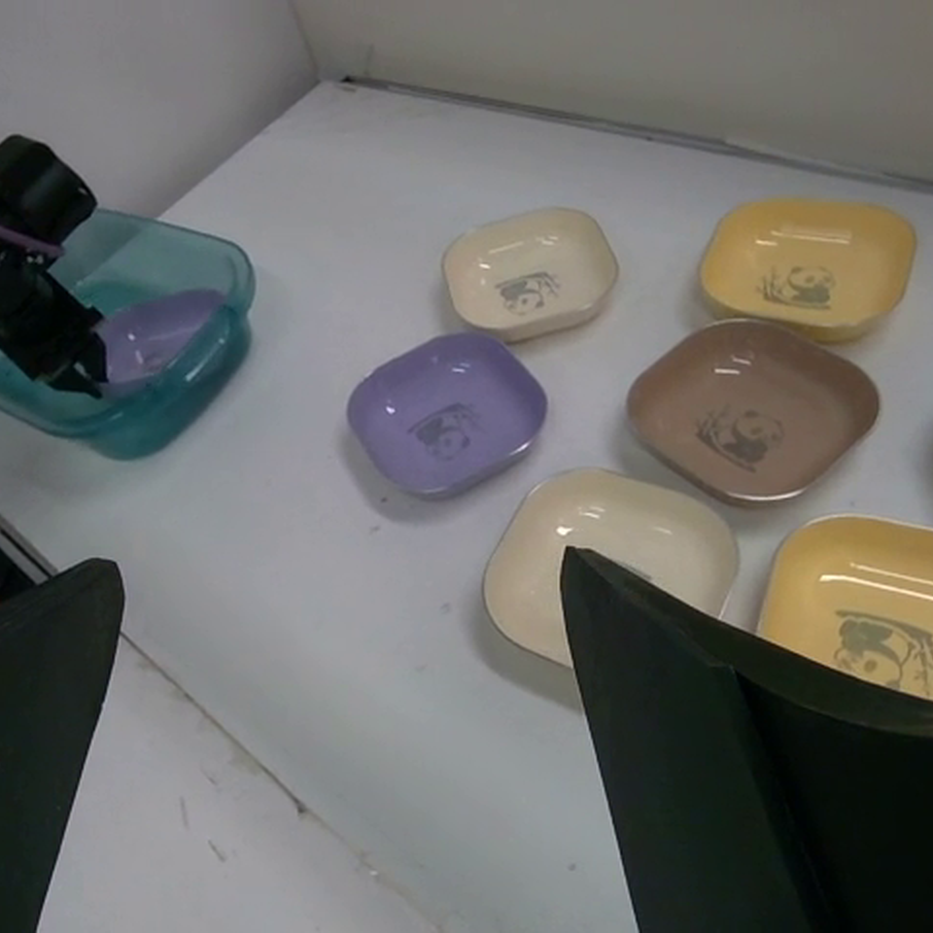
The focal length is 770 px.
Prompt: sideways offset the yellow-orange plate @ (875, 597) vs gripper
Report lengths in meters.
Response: Close to 0.314 m to the right.

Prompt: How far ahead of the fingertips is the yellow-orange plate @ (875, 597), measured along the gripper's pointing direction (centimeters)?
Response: About 15.5 cm, forward only.

